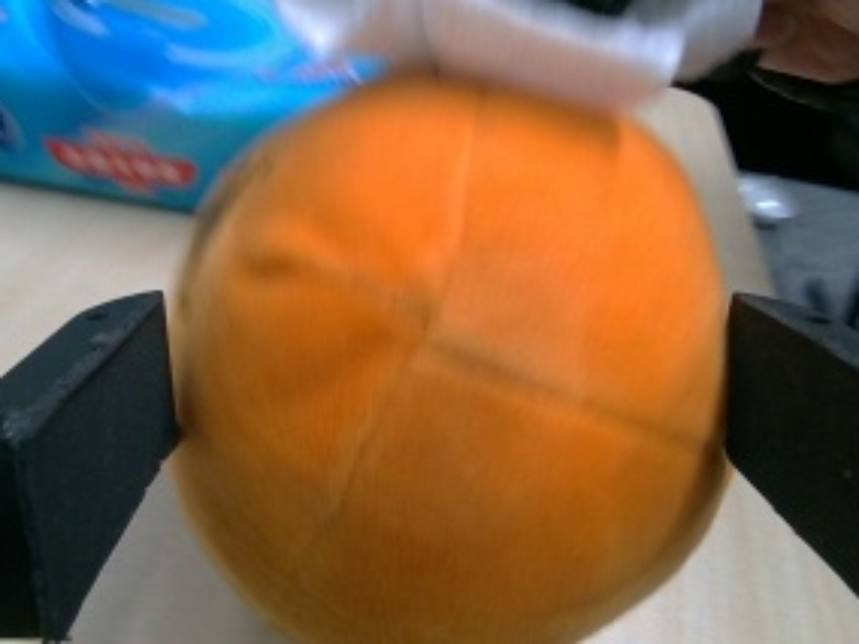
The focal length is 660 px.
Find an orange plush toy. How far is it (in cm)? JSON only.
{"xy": [449, 467], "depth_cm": 7.4}
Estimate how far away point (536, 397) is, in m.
0.074
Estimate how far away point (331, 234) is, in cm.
7.8
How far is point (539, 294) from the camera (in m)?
0.075
